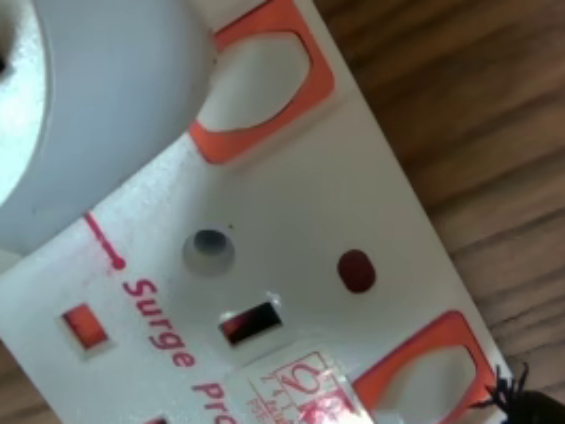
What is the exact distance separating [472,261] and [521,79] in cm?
3.3

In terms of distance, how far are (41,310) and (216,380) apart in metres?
0.028

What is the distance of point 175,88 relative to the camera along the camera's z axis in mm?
65

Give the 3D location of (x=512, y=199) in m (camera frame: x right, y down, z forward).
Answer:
(0.039, -0.002, 0.127)

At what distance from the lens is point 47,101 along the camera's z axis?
0.057m

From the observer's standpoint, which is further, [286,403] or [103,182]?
[286,403]

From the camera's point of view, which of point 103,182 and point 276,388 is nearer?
point 103,182

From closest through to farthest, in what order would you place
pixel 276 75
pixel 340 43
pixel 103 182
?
1. pixel 103 182
2. pixel 276 75
3. pixel 340 43

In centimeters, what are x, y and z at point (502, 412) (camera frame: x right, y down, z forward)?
(3.3, 3.1, 11.4)

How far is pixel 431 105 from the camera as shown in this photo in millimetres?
120

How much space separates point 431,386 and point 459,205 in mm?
33

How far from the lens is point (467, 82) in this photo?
0.120 m

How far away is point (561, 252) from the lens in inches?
5.18

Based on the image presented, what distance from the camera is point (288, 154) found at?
0.097 metres

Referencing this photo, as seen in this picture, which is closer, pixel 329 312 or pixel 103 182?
pixel 103 182

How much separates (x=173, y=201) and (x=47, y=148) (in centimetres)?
3.7

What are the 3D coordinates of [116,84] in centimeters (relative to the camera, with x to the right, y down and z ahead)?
(-1.5, -1.1, 6.0)

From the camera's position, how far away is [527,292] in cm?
13.4

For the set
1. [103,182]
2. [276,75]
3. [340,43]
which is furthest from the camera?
[340,43]

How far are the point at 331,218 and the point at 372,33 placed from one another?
34 mm

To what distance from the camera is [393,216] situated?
0.104 metres

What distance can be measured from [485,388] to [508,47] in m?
0.054

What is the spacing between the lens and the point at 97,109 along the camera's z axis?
0.197ft
